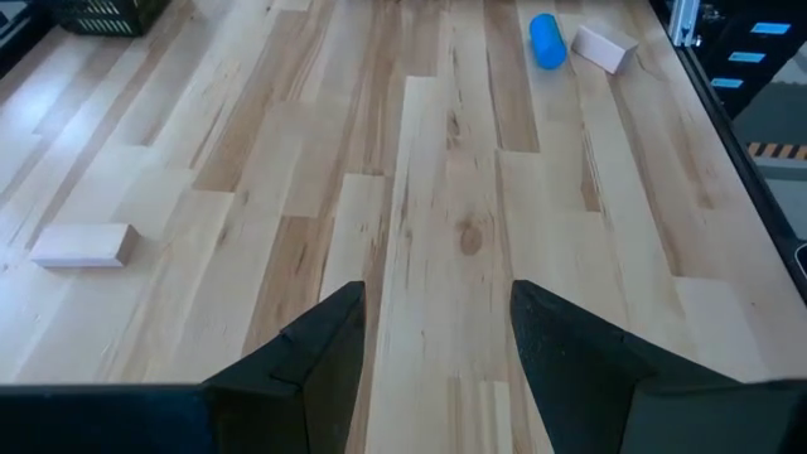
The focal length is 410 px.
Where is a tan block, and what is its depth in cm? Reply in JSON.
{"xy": [73, 245], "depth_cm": 29.6}
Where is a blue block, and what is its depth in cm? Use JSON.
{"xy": [545, 32], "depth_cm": 44.7}
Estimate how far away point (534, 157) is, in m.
0.375
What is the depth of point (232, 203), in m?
0.332
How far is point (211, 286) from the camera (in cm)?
29.0
